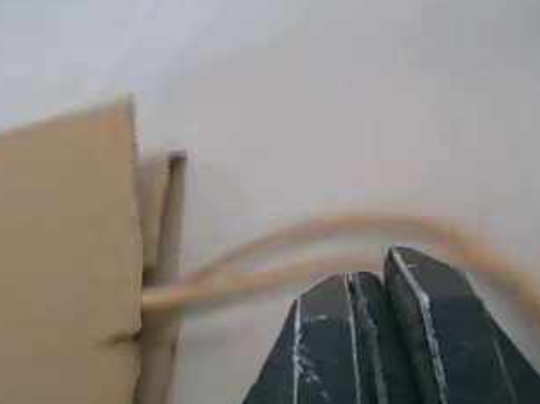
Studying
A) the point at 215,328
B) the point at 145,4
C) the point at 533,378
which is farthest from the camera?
the point at 145,4

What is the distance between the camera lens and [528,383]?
0.06 metres

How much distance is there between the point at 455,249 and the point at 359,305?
0.06 metres

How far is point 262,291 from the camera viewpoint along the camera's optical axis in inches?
6.15

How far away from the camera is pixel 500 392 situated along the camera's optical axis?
0.06 metres

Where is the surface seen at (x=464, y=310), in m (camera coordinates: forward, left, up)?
(0.070, -0.020, -0.011)

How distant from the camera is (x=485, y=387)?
62 mm

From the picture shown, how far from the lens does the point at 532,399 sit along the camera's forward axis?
0.06 metres

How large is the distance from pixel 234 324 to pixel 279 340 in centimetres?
8.2

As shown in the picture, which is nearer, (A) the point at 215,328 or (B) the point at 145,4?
(A) the point at 215,328

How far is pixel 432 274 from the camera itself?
0.08 metres

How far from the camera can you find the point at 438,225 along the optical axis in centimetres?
14.1

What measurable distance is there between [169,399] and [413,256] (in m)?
0.08

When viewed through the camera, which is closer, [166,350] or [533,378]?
[533,378]

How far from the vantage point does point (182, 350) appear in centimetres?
15.8

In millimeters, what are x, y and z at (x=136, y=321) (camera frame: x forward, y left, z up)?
(156, 30, -27)

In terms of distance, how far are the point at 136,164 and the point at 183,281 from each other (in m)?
0.04

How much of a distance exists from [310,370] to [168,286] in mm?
106

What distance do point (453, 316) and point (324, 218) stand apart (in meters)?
0.09

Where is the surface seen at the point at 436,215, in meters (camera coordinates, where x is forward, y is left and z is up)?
(0.143, -0.035, -0.003)

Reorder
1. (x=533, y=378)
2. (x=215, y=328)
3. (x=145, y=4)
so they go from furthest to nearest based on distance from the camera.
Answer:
(x=145, y=4), (x=215, y=328), (x=533, y=378)

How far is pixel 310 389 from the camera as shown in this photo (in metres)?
0.07
